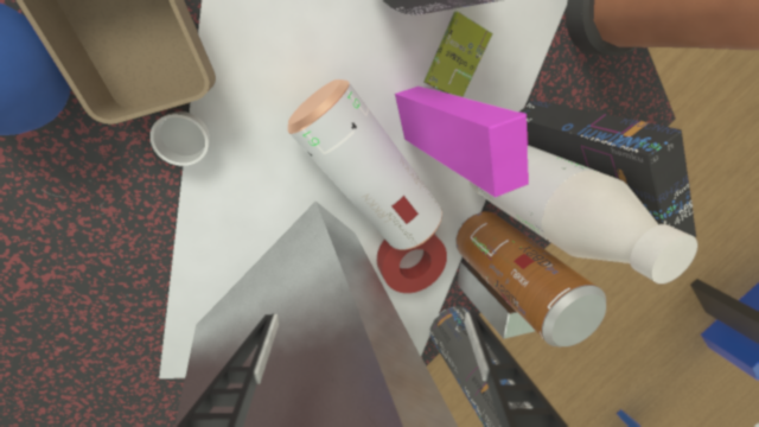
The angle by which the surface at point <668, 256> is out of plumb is 90 degrees.
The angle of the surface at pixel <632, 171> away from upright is 0 degrees.
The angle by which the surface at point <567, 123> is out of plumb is 0 degrees.
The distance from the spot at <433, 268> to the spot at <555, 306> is 122 millimeters.
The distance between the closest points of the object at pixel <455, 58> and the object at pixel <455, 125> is 5 millimeters.
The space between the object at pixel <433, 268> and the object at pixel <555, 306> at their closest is 16 millimeters.
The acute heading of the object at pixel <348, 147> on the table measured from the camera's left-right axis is 53 degrees.
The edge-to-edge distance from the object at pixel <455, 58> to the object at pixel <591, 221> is 49 millimeters.
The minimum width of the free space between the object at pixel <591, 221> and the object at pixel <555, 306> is 15 millimeters.
